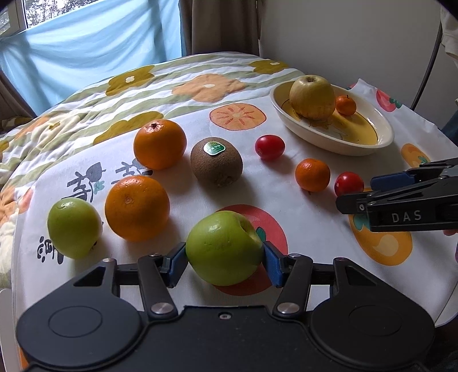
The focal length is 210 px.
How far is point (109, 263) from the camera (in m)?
0.090
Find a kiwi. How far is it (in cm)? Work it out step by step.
Position in the image: (216, 162)
Edge pixels: (192, 170), (239, 154)
Span in the image = √((239 - 192)² + (170 - 154)²) = 50 px
Physical span ≈ 4.9 cm
Distance = focal length × physical span / span in the image = 210 × 4.9 / 50 = 20.6 cm
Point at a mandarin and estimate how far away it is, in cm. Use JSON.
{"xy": [312, 174], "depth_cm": 19.4}
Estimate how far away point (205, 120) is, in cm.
30.0
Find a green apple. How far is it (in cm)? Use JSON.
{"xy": [223, 246], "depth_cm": 12.1}
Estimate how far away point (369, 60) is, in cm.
62.4
